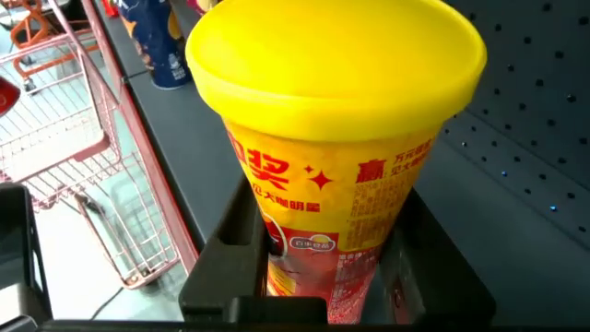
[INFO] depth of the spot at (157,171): 349 mm.
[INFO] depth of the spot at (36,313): 428 mm.
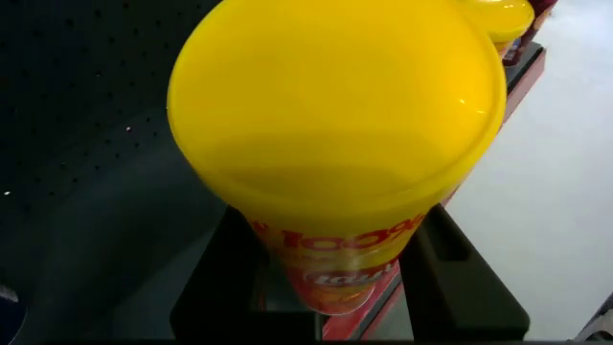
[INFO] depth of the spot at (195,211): 338 mm.
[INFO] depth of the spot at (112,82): 325 mm.
